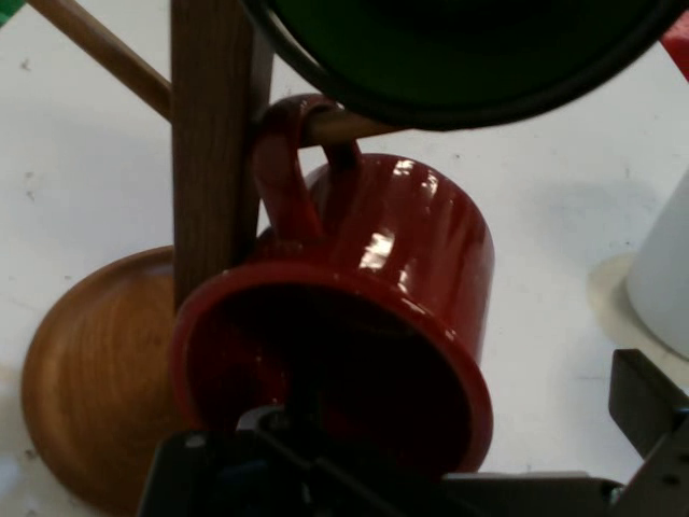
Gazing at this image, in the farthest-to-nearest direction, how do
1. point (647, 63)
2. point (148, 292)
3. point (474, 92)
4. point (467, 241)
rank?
point (647, 63) → point (148, 292) → point (467, 241) → point (474, 92)

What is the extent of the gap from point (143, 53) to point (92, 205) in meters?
0.19

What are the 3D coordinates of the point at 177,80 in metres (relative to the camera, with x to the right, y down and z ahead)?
(-0.046, -0.049, 0.180)

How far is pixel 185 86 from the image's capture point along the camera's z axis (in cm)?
18.0

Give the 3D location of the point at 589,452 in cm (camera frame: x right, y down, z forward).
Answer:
(11.1, 8.9, 30.0)

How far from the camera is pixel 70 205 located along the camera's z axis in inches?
14.65

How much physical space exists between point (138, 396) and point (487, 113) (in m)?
0.20

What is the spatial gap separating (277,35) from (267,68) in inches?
2.17

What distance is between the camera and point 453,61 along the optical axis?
0.458 ft

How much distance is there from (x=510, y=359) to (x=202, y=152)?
8.21 inches

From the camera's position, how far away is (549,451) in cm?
29.8

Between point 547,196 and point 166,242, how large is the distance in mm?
256

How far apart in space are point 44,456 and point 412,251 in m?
0.16

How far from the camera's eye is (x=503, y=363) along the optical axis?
13.08 inches

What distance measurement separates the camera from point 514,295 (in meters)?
0.37

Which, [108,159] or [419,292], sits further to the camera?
[108,159]

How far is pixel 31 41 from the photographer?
0.50 metres

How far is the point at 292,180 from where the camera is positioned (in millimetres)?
181

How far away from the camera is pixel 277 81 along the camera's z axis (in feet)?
1.68

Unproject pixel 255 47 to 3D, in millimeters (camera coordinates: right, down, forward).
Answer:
(-23, -55, 170)

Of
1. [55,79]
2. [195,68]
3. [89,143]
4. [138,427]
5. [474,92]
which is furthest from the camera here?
[55,79]

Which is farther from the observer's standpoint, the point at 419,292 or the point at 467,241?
the point at 467,241
